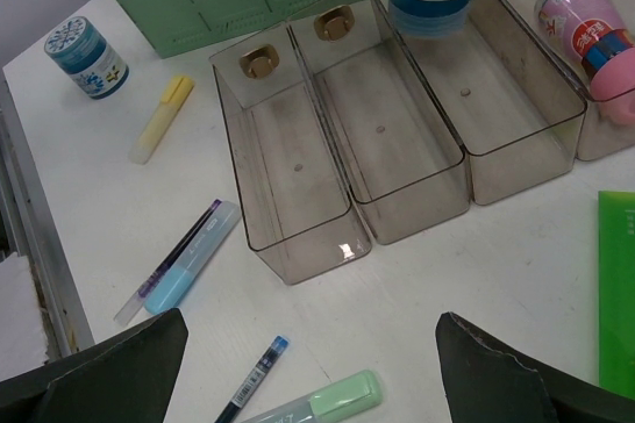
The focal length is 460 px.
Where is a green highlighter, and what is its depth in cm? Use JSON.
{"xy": [356, 393], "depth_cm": 29.5}
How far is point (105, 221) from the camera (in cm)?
47.0
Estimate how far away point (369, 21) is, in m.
0.434
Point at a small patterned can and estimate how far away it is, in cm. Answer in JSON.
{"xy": [79, 50], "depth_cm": 53.0}
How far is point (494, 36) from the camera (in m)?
0.381
